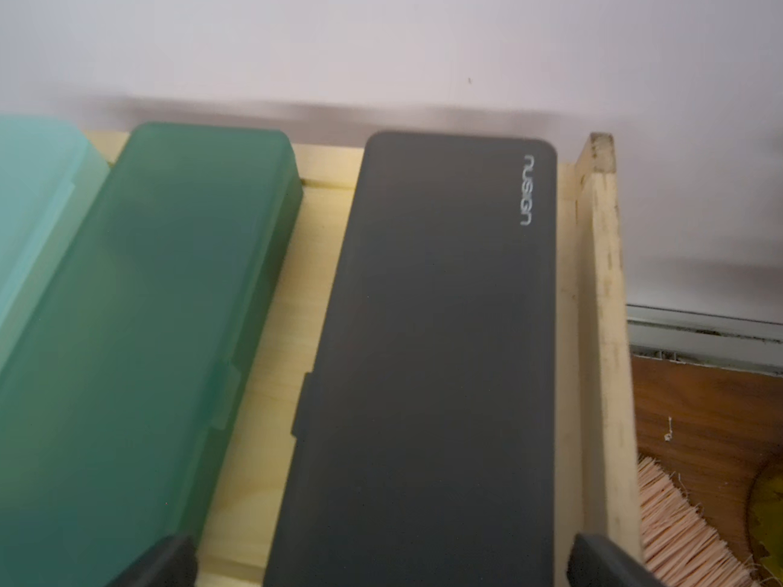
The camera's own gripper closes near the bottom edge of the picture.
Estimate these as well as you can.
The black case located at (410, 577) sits 13 mm from the gripper's fingertips.
